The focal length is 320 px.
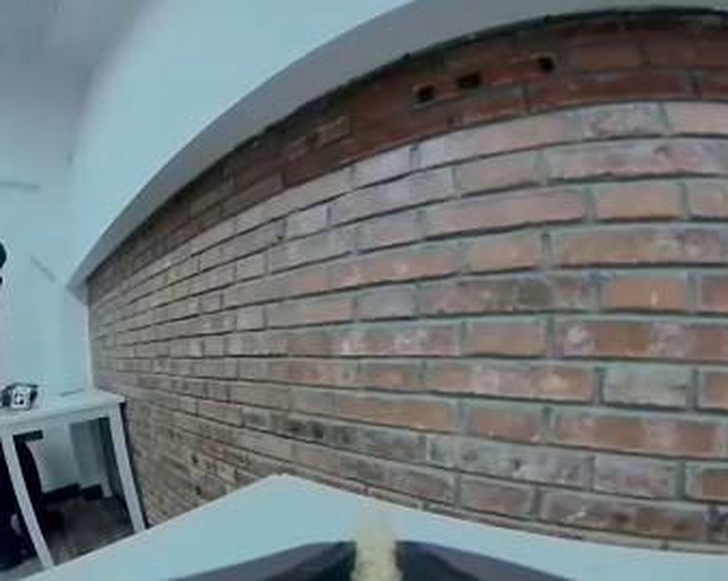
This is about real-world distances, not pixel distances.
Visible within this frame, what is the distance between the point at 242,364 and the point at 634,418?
751 millimetres

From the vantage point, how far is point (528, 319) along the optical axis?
39.9 cm

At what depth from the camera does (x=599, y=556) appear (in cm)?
20.3

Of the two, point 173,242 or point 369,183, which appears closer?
point 369,183

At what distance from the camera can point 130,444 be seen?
4.075 feet

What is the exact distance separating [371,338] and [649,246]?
0.415 meters

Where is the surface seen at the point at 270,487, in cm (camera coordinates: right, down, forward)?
(-14.5, 28.6, 41.5)

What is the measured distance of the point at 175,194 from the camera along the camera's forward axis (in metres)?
0.974

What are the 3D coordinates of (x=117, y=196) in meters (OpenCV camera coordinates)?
(-0.830, -0.360, 1.001)

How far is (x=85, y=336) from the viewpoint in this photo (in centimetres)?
173.1

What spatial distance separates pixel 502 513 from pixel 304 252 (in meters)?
0.567

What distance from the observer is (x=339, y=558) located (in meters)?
0.078

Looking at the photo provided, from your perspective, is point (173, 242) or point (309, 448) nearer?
point (309, 448)

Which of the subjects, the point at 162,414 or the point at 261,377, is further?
the point at 162,414

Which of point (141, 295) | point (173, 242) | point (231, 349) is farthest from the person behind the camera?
point (141, 295)

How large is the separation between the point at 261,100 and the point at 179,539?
71.4 centimetres

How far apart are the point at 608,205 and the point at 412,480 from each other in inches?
19.21

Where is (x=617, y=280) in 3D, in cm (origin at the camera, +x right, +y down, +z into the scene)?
(30.6, -2.8, 34.5)

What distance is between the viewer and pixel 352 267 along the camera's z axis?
22.53 inches

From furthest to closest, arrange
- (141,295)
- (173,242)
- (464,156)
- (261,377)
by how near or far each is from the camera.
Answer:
(141,295)
(173,242)
(261,377)
(464,156)

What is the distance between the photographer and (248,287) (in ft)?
2.414

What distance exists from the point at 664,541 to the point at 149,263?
151.8 centimetres

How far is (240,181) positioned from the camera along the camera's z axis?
0.798 metres
